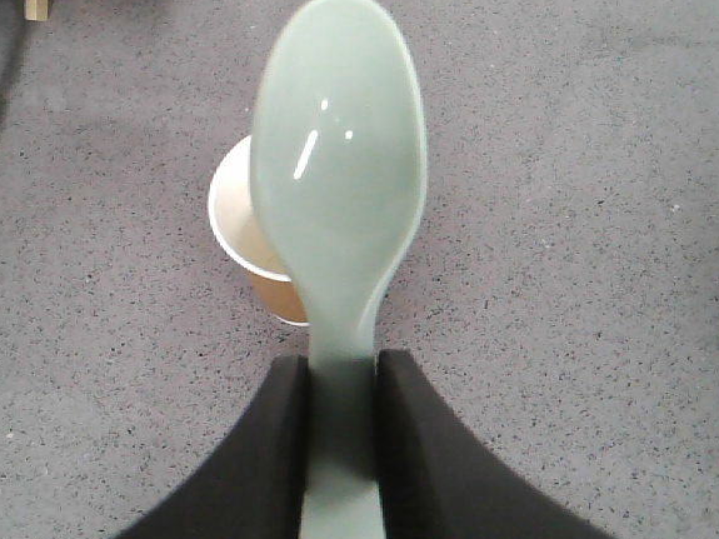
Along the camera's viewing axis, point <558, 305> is 0.429 m out.
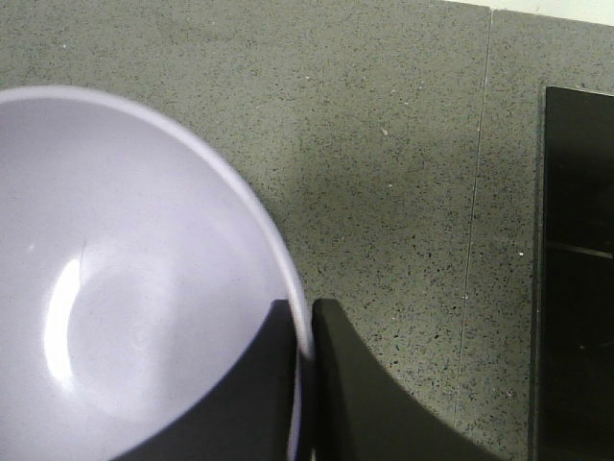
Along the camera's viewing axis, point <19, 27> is 0.556 m out.
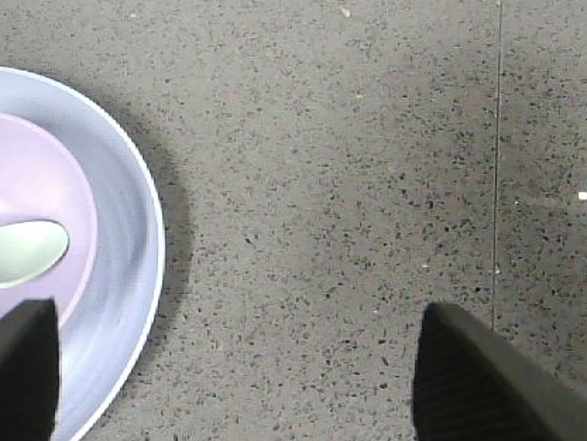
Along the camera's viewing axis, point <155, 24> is 0.412 m out.
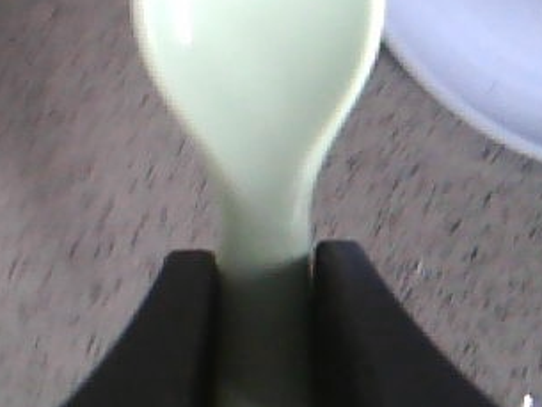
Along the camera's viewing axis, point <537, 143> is 0.294 m out.
